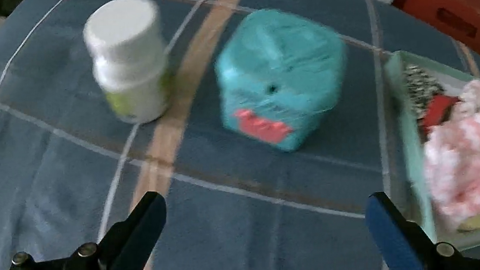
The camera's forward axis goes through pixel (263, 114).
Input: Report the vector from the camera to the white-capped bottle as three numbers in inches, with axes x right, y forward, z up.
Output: -3.5, 6.0, 1.4
